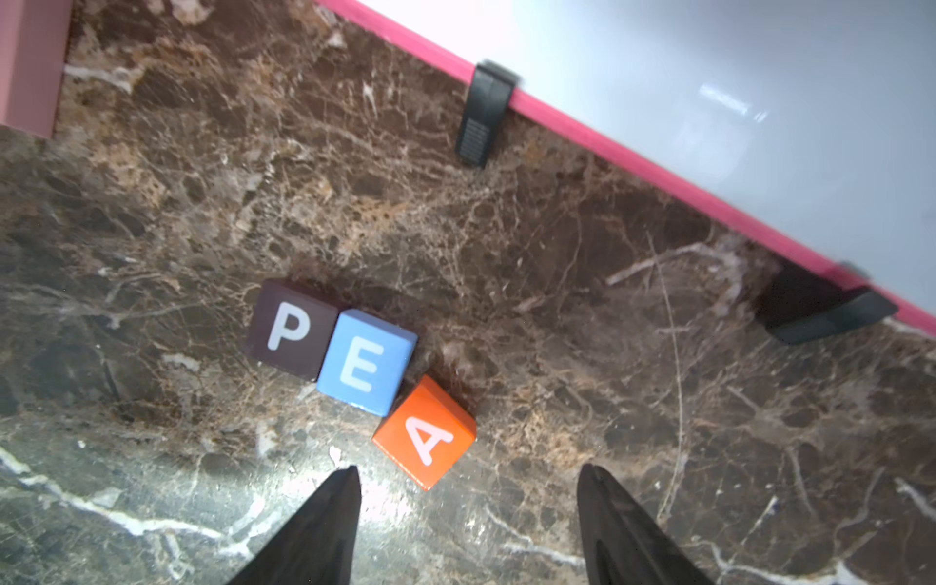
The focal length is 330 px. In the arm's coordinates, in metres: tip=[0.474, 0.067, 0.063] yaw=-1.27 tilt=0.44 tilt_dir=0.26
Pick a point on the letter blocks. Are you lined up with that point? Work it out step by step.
Letter blocks: pixel (365, 362)
Going straight down, the gripper lands at: (464, 436)
Error right in the picture ≈ -0.038 m
Error up in the picture ≈ 0.027 m
Picture right, in the arm's axes = (cos(yaw), sin(yaw)) = (cos(-1.27), sin(-1.27)) = (0.296, -0.955)
Picture up, in the arm's axes = (-sin(yaw), cos(yaw)) = (0.955, 0.296)
Move = error right × picture right + error up × picture up = -0.038 × (0.296, -0.955) + 0.027 × (0.955, 0.296) = (0.015, 0.044) m
Target = tip + move = (0.474, 0.067) + (0.015, 0.044) = (0.489, 0.111) m
Distance to move = √(0.015² + 0.044²) = 0.046 m
Lined up (within 0.02 m)? 0.046 ≥ 0.02, so no
